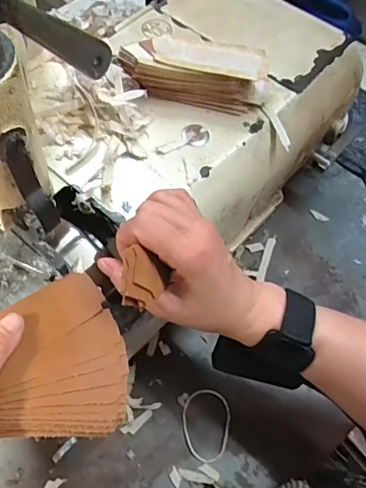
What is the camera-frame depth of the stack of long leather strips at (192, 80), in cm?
39.5
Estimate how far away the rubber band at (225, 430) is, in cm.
40.7
